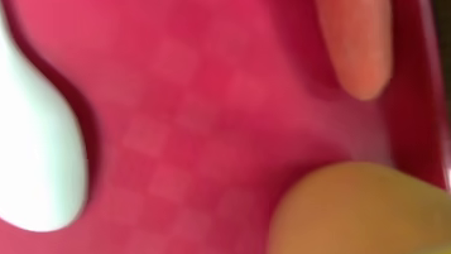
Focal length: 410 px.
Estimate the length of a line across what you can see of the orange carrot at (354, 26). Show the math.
Actual size ~ 2.1 cm
Edges: (323, 29), (390, 23)
Size in pixels = sqrt((390 - 323)**2 + (29 - 23)**2) = 67 px
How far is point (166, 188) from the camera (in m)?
0.14
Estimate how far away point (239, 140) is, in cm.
14.0
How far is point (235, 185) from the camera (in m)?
0.14
